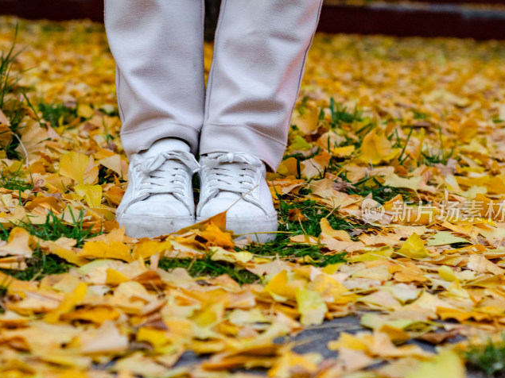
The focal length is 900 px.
**Width across the white sneaker at pixel 159,190, please. No need to be exact.**
4 inches

**distance camera the white sneaker at pixel 159,190
No need to be exact.**
46 inches

